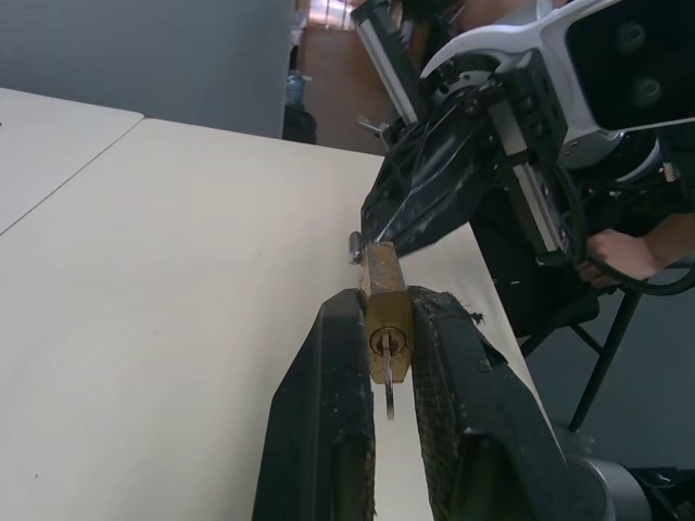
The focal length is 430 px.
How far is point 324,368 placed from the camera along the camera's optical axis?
6.8 centimetres

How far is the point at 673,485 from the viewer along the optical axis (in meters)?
0.343

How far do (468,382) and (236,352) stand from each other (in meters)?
0.207

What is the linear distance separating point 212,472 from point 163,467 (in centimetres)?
2.2

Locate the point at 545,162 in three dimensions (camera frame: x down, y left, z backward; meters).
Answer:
(-0.037, -0.072, -0.154)

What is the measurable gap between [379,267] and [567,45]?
3.91 inches

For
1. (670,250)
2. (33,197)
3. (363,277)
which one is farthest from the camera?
(670,250)

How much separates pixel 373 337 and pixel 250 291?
211mm

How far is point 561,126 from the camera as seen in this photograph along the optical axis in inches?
6.00

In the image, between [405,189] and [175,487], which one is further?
[175,487]

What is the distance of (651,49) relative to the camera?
123 mm

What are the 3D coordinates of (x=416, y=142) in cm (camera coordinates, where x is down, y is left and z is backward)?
(-4.2, -2.4, -14.8)

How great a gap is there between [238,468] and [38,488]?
0.081 metres

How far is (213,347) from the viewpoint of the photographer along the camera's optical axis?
0.249 m

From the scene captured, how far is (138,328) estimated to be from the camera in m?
0.250

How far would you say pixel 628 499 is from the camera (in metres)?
0.300

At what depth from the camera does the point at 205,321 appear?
263 millimetres

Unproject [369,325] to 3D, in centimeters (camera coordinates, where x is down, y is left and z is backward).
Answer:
(1.4, -0.5, -9.3)

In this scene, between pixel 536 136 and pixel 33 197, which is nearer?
pixel 536 136

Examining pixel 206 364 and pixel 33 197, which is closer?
pixel 206 364

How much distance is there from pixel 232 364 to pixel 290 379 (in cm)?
18.5

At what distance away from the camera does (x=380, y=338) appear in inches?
3.67

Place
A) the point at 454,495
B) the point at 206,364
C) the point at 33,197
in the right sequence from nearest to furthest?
the point at 454,495, the point at 206,364, the point at 33,197
